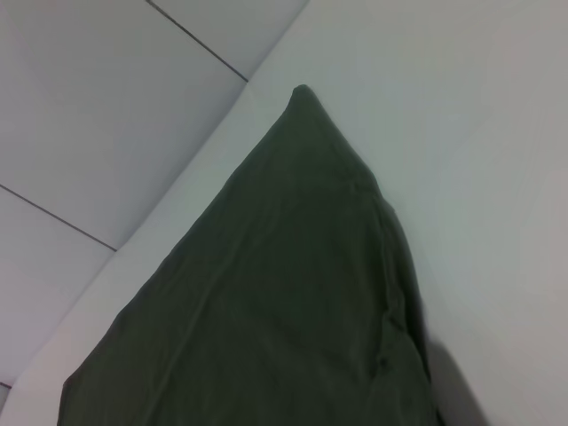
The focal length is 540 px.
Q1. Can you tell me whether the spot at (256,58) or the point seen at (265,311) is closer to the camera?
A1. the point seen at (265,311)

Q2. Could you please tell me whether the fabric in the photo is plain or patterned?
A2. Plain, with soft creases

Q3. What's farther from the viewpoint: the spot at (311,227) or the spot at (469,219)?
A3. the spot at (311,227)

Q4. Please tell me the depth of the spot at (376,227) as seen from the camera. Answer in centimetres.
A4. 34 centimetres

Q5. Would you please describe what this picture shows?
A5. A large piece of dark green fabric fills the lower middle of the view, in front of a pale, plain surface with a panelled area with thin dark lines at the upper left.

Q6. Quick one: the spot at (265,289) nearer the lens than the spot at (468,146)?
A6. no

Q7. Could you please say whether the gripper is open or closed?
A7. No gripper can be seen in the photo, so I can't tell whether it is open or closed.

